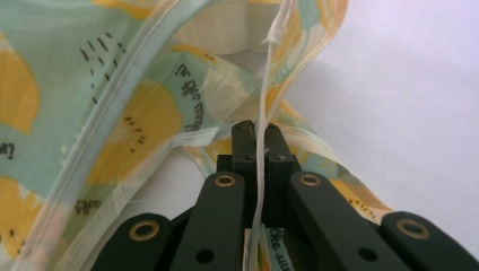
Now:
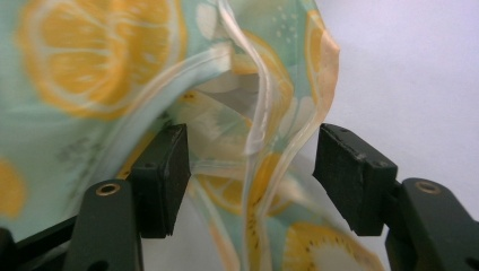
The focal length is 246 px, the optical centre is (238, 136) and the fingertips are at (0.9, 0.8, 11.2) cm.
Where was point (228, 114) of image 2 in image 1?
[246, 75]
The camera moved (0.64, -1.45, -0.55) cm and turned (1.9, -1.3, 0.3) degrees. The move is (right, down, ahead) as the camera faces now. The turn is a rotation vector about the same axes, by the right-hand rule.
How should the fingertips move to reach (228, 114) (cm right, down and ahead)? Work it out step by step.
In image 1: (246, 75)
Lens distortion: small
Without the rotation = (246, 75) rotated by (-1.9, 1.3, -0.3) degrees = (251, 83)
Disparity in y = 83 − 114 = -31 px
Pixels from centre = 83 − 136 = -53 px
Depth = (focal length × move down − pixels from centre × move ahead) / disparity = (246 × (-1.45) − (-53) × (-0.55)) / (-31) = (-356.7 − 29.15) / (-31) = -385.85 / (-31) = 12.4 cm
Right of the camera = (x − centre x) × depth / focal length = (228 − 238) × 12.4 / 246 = -0.5 cm
Down from the camera = (y − centre y) × depth / focal length = (114 − 136) × 12.4 / 246 = -1.1 cm
Offset = (right, down, depth) − fingertips = (-0.5, -1.1, 12.4) − (0.9, 0.8, 11.2) = (-1.4, -1.9, 1.2) cm
Between the fingers? no
